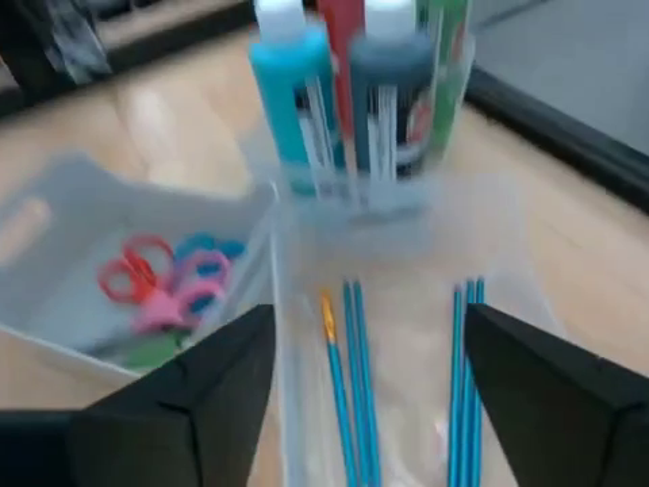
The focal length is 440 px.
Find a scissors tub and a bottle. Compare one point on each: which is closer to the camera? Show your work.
Scissors tub: pixel (29, 290), depth ≈ 31.7 cm
Bottle: pixel (392, 65), depth ≈ 23.3 cm
Depths: 23.3 < 31.7
Closer to the camera: bottle
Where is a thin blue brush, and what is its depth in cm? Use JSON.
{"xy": [373, 464], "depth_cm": 23.0}
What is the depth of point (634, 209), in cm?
31.9
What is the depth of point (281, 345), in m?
0.280
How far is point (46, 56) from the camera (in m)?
0.515
